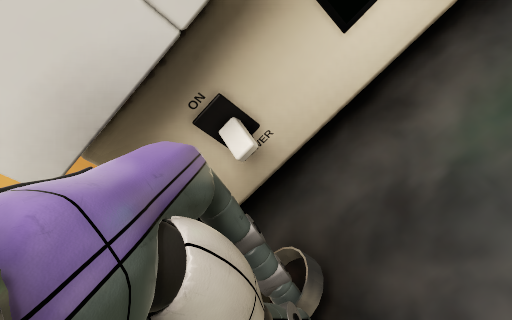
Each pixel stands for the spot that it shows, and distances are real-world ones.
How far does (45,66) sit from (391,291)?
17.2 cm

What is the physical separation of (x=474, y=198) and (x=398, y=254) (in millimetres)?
41

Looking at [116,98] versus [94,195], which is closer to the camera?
[94,195]

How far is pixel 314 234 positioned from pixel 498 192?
0.311ft

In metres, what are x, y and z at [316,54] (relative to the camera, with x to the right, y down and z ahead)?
(0.034, -0.059, 0.204)

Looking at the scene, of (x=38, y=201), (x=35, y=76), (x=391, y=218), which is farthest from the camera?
(x=391, y=218)

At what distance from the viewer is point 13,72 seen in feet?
0.452

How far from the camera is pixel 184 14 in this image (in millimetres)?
141

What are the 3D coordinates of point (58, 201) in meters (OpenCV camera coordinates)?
(-0.037, 0.008, 0.068)

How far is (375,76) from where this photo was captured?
223mm

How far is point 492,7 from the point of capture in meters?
0.203

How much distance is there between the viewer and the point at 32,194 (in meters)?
0.069

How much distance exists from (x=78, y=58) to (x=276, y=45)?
0.099 metres

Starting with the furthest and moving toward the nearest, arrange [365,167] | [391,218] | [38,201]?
[365,167], [391,218], [38,201]

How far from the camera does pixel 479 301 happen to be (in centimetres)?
13.9

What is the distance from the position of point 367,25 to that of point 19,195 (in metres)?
0.188

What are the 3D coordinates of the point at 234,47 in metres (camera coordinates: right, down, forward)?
(-0.011, -0.059, 0.190)

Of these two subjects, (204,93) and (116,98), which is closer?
(116,98)

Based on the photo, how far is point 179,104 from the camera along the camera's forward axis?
201 mm

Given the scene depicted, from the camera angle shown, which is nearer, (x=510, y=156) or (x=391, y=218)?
(x=510, y=156)

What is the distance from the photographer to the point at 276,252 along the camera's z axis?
200 millimetres

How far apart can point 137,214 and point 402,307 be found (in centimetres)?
12.9

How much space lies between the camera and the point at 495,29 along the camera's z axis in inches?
7.65
